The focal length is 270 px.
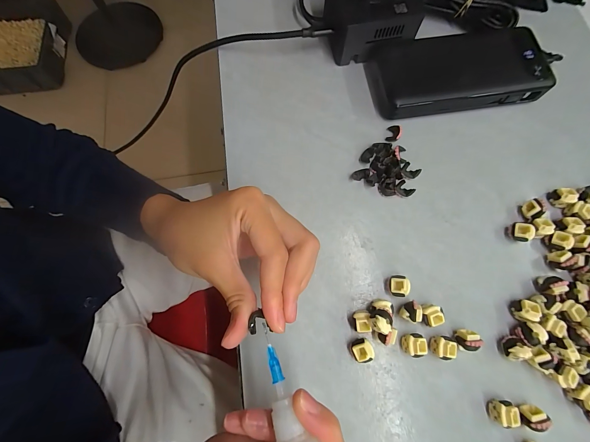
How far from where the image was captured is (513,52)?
256 millimetres

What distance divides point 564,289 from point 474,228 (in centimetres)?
7.4

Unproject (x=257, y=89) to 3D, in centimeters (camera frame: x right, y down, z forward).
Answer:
(-3.8, -13.3, 27.6)

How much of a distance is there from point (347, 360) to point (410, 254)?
0.324 feet

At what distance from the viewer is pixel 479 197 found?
9.65 inches

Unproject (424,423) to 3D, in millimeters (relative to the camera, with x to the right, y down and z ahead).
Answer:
(92, 145, 195)

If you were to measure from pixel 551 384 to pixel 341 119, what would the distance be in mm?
271

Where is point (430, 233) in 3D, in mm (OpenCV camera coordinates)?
(116, 11, 234)

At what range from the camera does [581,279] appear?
21.3 cm

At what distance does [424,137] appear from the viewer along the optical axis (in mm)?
260

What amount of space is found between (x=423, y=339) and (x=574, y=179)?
0.682 feet

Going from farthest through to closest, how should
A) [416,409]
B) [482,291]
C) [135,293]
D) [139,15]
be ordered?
[139,15] → [135,293] → [482,291] → [416,409]

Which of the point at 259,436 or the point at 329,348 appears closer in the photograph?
the point at 259,436

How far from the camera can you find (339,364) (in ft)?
0.67

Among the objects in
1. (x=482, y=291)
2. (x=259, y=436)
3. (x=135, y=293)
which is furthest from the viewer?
(x=135, y=293)

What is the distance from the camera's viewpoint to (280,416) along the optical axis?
0.13 meters

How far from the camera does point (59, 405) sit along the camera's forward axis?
9.92 inches

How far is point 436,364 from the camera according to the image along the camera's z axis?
205 mm

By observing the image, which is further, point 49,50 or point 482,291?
point 49,50

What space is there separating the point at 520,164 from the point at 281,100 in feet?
0.77

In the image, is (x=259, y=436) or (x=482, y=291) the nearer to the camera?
(x=259, y=436)

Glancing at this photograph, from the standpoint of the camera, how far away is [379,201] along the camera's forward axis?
0.24 meters

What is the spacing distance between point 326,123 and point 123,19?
1.61 meters
